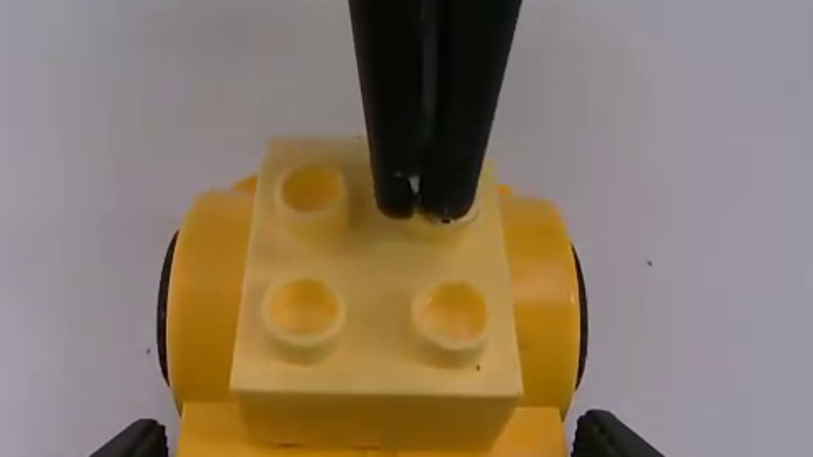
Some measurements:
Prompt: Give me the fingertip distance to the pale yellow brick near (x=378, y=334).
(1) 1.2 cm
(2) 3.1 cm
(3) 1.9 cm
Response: 2

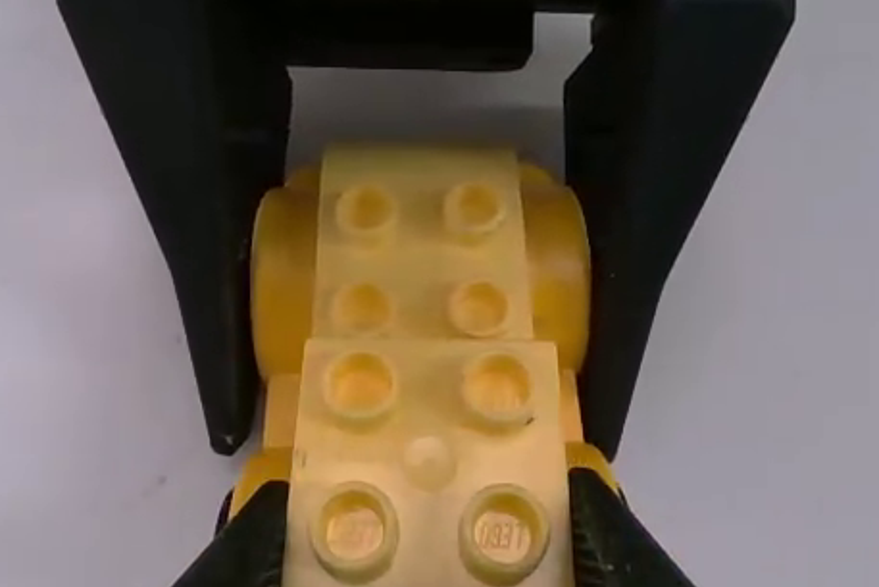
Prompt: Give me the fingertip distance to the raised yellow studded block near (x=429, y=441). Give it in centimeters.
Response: 1.4 cm

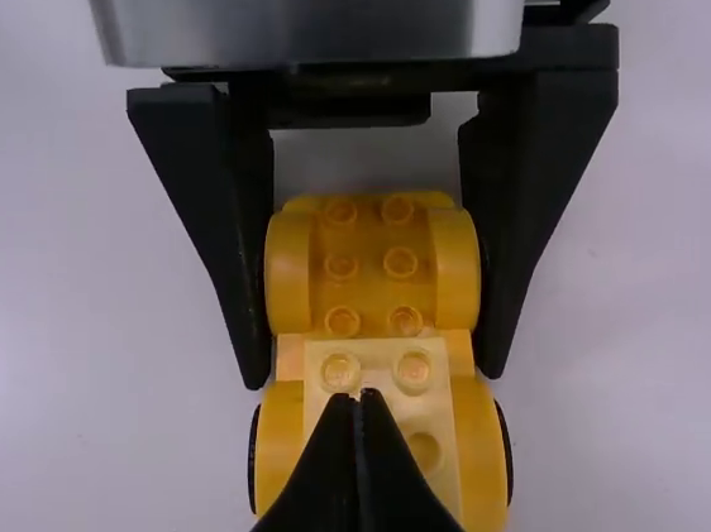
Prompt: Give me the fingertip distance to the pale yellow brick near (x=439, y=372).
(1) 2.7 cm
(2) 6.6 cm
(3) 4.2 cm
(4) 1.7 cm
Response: 1

